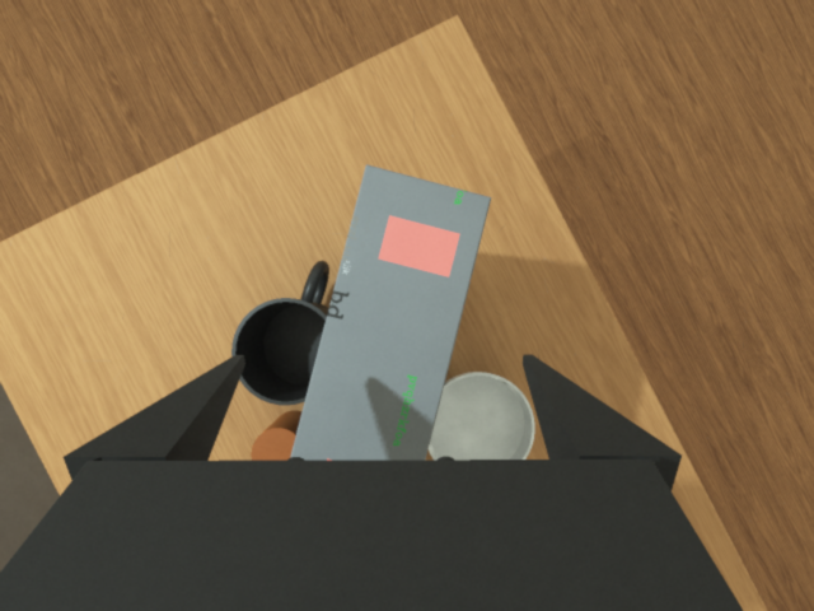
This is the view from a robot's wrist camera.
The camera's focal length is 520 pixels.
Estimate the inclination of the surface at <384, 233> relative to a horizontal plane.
0 deg.
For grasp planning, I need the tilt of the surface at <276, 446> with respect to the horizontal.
0 deg.
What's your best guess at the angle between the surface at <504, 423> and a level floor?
0 deg.
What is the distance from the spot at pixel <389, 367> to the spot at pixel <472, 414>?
268 mm.
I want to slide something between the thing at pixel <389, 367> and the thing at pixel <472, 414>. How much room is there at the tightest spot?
22 mm.
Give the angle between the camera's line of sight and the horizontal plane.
88 deg.
